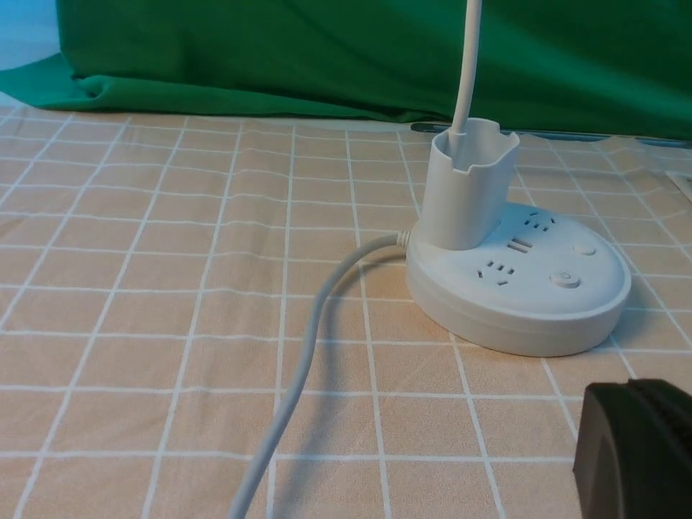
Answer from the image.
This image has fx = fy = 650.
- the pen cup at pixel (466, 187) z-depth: 360mm.
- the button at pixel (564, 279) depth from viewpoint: 358mm.
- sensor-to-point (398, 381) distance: 330mm.
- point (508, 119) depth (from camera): 623mm.
